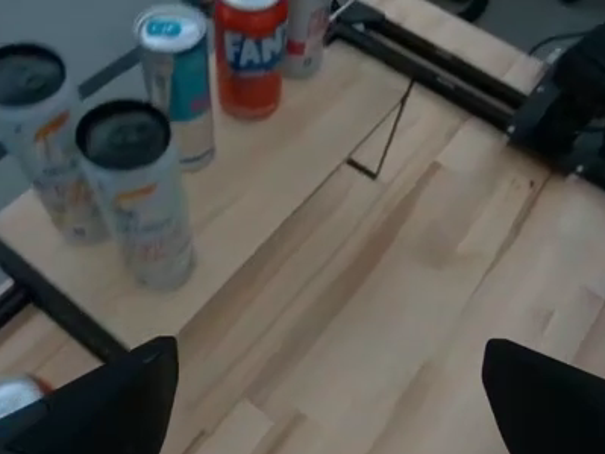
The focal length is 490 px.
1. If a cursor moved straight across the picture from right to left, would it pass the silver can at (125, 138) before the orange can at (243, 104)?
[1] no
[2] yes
1
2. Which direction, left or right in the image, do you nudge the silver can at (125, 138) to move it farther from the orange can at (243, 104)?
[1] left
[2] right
1
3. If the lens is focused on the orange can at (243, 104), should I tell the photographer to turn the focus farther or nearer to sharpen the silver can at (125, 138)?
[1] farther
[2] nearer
2
